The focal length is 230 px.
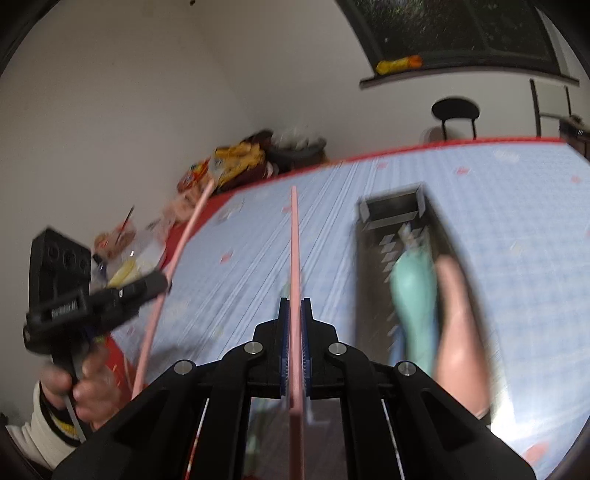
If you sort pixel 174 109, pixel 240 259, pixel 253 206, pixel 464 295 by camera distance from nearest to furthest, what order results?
pixel 464 295
pixel 240 259
pixel 253 206
pixel 174 109

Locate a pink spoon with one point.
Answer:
(461, 332)

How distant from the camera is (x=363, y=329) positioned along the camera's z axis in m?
0.20

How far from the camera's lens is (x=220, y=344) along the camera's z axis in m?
0.25

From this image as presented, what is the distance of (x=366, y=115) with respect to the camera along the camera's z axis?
1.06 metres

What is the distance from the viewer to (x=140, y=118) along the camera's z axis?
735 millimetres

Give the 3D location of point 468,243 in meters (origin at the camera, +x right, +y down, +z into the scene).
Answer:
(0.200, -0.002, 0.203)

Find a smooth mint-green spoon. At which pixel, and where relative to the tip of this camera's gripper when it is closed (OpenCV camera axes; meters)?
[413, 292], offset (0.104, 0.004, 0.047)

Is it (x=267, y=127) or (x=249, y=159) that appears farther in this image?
(x=267, y=127)

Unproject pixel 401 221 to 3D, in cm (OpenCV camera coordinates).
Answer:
(14.7, -3.3, 28.4)

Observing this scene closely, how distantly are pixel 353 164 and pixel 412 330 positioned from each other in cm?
46.9

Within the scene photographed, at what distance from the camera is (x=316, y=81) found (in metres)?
1.02

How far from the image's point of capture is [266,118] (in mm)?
1280

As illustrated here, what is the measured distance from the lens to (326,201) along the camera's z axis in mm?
429

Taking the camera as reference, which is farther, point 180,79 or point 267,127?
point 267,127

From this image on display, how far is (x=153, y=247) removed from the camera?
1.741ft

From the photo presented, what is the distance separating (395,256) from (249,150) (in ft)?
3.39

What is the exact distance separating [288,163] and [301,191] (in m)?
0.64

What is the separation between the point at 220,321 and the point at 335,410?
0.649ft
